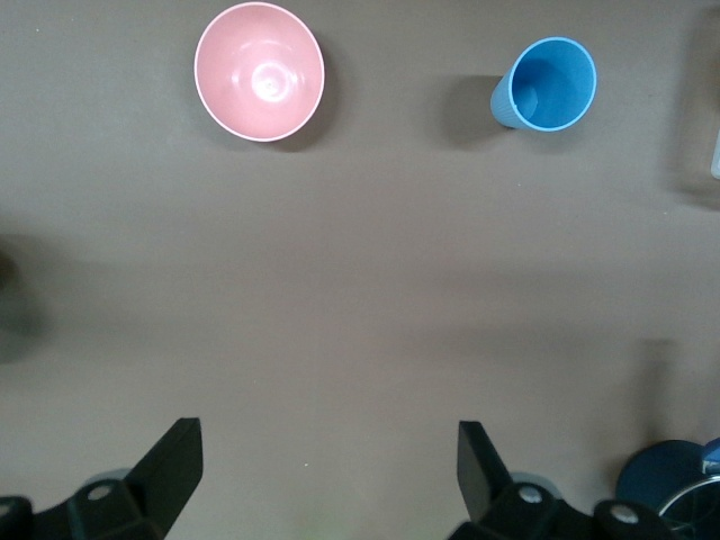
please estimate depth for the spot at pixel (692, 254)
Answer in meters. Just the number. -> 0.544
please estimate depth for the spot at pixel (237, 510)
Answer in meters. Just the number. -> 0.630
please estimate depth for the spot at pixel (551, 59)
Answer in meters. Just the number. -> 0.433
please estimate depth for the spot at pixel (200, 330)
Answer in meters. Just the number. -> 0.567
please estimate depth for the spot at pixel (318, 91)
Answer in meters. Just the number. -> 0.459
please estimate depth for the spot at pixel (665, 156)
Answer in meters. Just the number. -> 0.518
